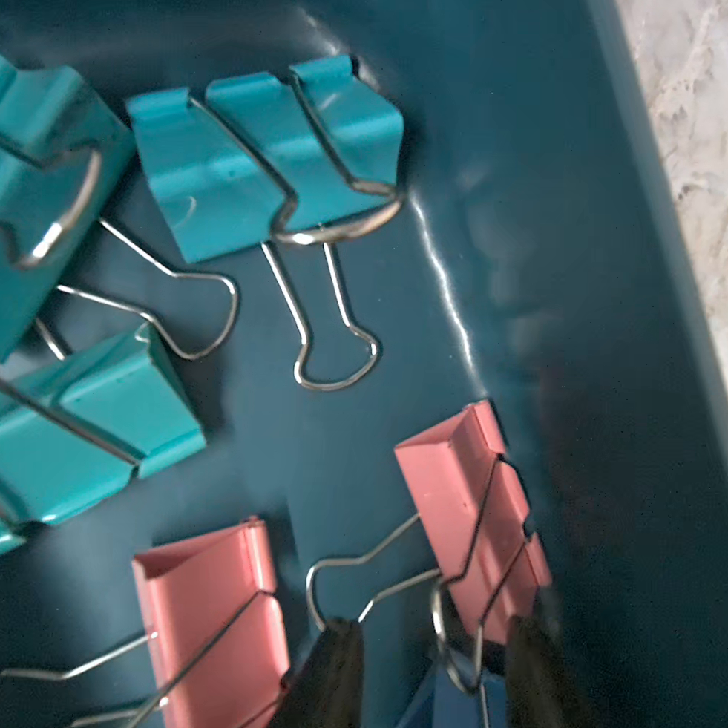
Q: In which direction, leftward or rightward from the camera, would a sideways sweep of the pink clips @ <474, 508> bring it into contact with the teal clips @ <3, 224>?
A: leftward
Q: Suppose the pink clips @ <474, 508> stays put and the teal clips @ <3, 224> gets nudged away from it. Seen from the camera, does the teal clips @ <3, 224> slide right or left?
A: left
